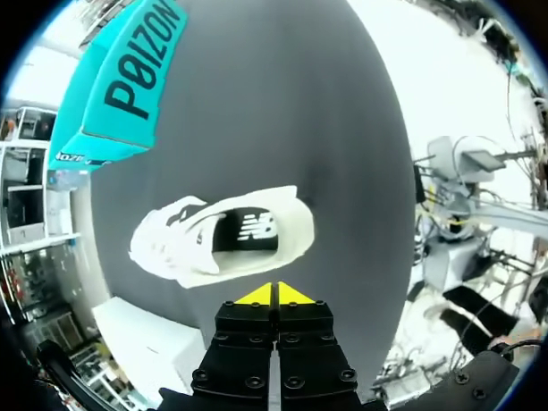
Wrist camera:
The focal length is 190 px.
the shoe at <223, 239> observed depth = 228 millimeters
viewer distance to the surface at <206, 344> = 282 millimeters
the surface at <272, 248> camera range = 215 millimeters
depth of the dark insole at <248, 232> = 222 millimeters
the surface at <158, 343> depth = 209 millimeters
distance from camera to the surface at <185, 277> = 180 millimeters
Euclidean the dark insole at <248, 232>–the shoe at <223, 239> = 34 millimeters
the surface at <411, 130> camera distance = 813 millimeters
